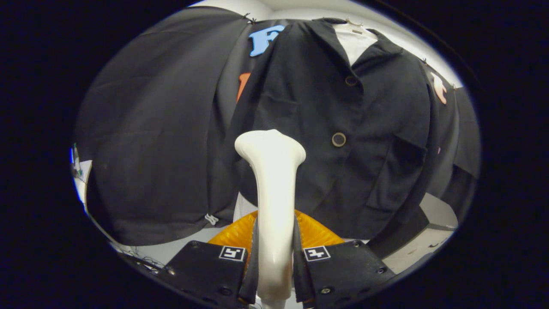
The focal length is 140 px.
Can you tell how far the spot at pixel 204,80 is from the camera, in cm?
around 54.0cm
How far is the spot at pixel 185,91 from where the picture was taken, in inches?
around 18.7in
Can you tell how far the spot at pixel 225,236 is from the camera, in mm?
around 82mm
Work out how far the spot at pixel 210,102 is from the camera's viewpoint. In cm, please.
around 61.0cm
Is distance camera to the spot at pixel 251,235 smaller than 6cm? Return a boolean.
false
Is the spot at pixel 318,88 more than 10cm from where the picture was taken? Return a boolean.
true
